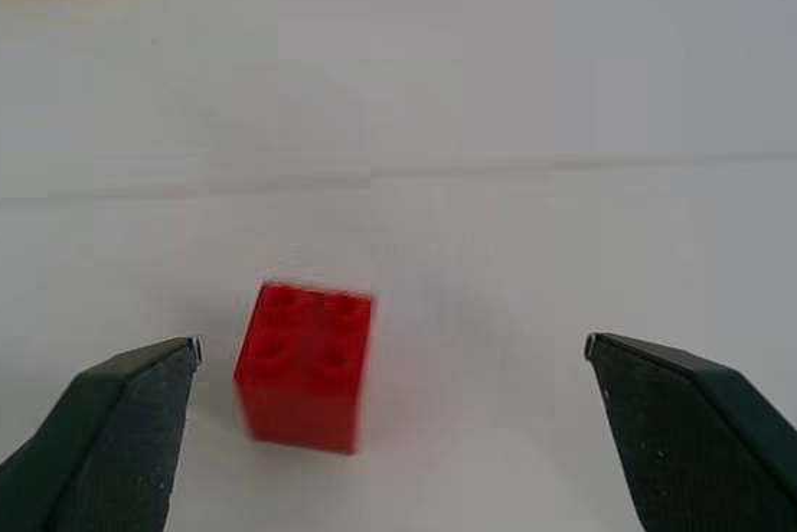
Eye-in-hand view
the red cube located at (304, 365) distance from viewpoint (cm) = 13.9
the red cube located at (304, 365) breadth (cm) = 3.2
